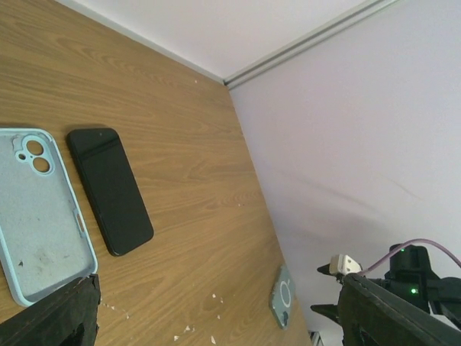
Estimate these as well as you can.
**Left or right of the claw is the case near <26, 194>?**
left

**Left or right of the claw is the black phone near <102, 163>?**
left

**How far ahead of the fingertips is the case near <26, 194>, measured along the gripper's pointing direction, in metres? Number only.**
0.163

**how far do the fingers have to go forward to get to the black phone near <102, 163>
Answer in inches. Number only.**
9.8

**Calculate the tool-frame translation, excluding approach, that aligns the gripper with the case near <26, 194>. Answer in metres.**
left 0.168 / down 0.048

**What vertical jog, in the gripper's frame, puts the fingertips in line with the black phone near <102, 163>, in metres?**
down 0.052

